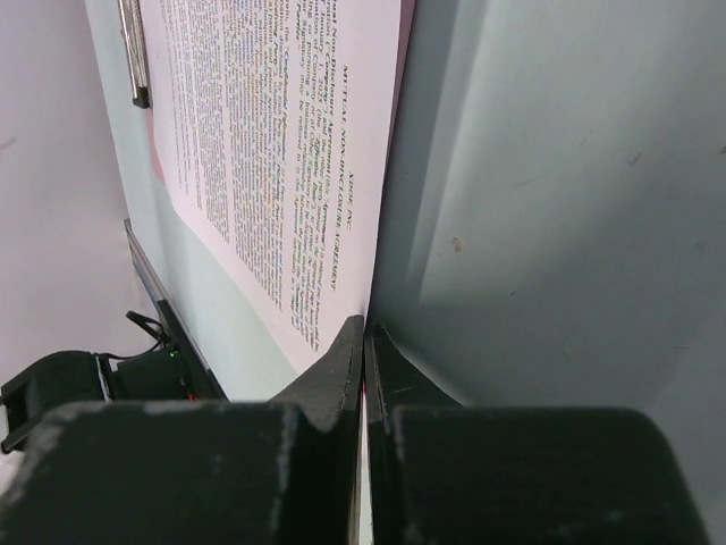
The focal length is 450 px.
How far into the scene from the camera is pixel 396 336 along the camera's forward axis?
5.66 inches

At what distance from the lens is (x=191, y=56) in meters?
0.248

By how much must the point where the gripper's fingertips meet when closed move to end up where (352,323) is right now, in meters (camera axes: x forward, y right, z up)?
(-0.012, -0.004, 0.001)

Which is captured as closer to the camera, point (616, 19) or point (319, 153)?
point (616, 19)

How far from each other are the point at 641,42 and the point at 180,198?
0.336 meters

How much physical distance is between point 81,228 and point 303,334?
57.2 cm

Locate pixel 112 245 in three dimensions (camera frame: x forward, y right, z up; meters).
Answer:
(0.665, -0.384, 0.036)

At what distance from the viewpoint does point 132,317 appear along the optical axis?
49.3 centimetres

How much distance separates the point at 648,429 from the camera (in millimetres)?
35

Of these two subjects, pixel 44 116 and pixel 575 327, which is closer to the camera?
pixel 575 327

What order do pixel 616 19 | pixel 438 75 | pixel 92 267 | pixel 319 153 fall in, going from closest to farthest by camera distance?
pixel 616 19, pixel 438 75, pixel 319 153, pixel 92 267

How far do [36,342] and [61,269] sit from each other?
0.127m

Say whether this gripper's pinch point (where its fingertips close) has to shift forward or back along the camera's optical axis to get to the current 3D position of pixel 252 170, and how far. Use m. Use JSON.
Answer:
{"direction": "forward", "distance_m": 0.061}

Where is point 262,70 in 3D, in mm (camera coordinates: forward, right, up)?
(178, -43, 79)

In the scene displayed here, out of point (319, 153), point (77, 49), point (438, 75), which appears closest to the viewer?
point (438, 75)

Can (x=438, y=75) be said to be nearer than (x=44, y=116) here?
Yes

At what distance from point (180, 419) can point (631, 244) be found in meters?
0.074

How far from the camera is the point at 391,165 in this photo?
125mm

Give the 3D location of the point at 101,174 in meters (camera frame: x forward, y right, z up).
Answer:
(0.607, -0.367, 0.130)

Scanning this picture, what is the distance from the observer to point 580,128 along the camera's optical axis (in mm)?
79

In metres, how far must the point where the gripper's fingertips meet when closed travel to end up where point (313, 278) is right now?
0.043

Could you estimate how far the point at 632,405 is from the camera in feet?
0.272

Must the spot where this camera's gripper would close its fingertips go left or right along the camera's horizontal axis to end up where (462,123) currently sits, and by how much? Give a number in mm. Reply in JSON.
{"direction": "right", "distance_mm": 22}

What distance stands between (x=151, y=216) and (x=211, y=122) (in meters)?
0.276

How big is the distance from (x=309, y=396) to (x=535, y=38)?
0.077 m

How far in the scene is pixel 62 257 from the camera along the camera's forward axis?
631 mm

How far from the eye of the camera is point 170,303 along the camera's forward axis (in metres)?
0.513
